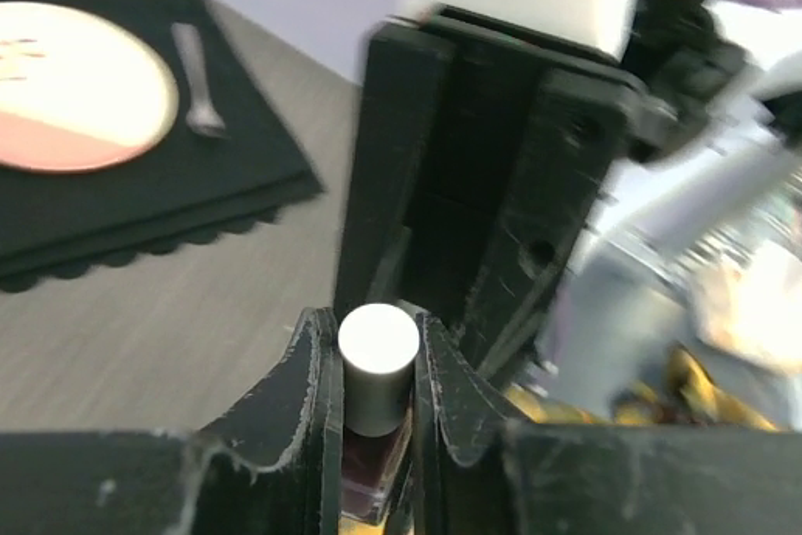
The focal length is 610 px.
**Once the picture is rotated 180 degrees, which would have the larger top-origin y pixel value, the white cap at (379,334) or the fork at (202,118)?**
the fork

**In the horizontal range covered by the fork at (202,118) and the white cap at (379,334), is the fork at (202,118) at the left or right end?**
left

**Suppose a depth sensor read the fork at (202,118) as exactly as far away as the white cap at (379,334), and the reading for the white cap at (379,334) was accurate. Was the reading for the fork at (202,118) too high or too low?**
too low

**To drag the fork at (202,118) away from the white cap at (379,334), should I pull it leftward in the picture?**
yes

